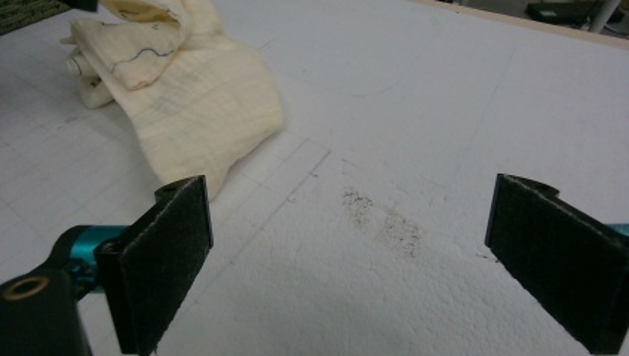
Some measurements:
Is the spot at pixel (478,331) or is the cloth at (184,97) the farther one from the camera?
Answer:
I think the cloth at (184,97).
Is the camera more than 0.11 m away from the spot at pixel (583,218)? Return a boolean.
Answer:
false
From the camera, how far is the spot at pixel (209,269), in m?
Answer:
It's roughly 0.161 m from the lens.
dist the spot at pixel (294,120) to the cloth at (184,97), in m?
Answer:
Roughly 0.076 m in a straight line.
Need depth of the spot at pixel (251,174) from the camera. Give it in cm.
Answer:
About 20.2 cm.
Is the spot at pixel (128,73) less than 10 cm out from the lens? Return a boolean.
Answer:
false
